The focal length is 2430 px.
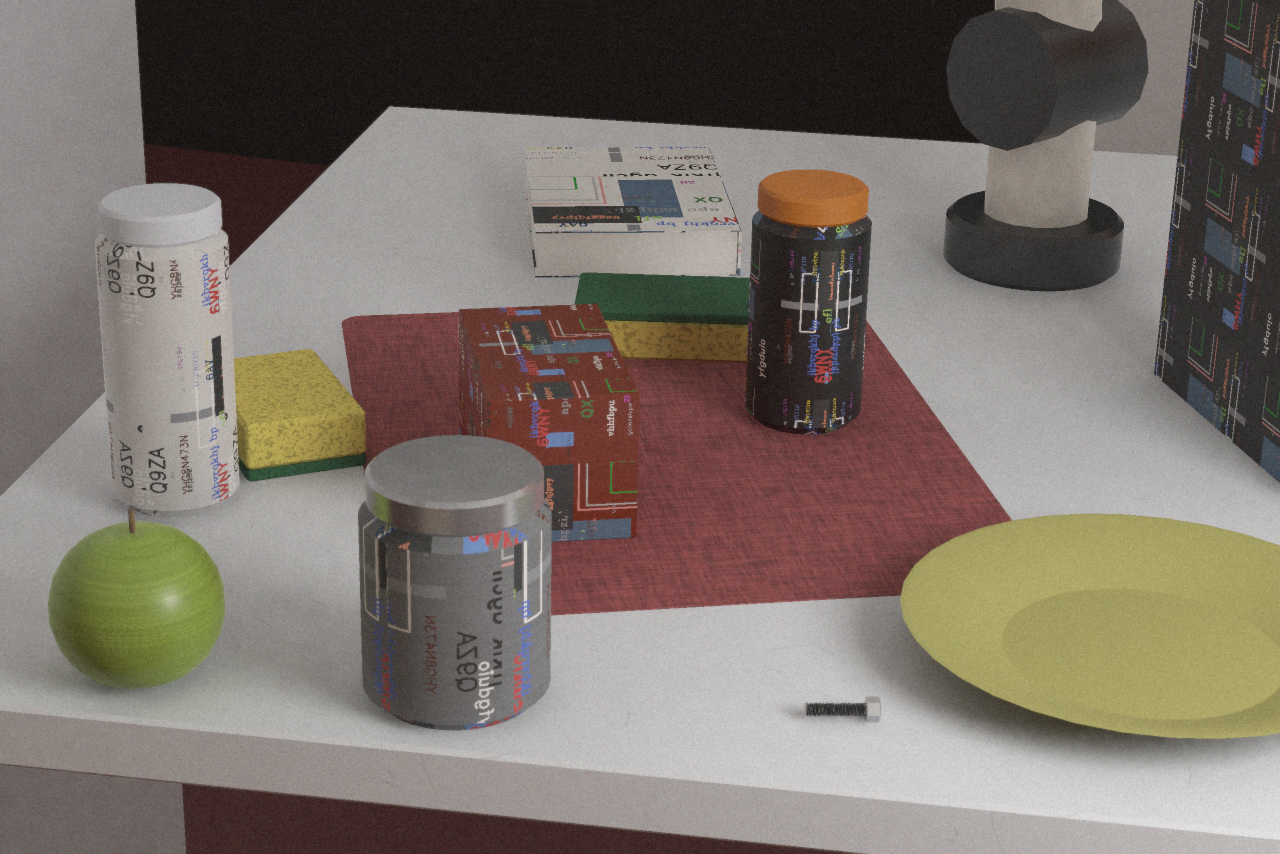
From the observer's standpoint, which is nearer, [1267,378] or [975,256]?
[1267,378]

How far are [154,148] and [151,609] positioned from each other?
13.263 feet

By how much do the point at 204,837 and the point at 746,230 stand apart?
1202 millimetres

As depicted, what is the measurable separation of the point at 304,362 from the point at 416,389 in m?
0.075

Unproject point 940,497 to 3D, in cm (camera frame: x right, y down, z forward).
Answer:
(15.0, 3.5, 121.5)

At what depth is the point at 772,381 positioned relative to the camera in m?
1.276

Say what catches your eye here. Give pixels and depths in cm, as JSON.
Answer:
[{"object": "bolt", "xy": [847, 709], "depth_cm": 100.2}]

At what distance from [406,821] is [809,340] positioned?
56.43 inches

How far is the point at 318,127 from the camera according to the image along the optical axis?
4784 mm

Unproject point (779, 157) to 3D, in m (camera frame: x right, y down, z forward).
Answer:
(0.102, -0.197, 1.774)

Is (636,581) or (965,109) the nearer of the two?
(636,581)

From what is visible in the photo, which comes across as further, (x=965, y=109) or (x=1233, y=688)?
(x=965, y=109)

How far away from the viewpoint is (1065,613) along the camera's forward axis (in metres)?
1.090

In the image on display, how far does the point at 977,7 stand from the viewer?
4271 millimetres

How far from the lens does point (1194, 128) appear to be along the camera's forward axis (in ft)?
4.292

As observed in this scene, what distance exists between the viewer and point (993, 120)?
1492mm

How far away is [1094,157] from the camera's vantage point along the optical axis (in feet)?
5.875

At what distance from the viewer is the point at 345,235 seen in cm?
158.6
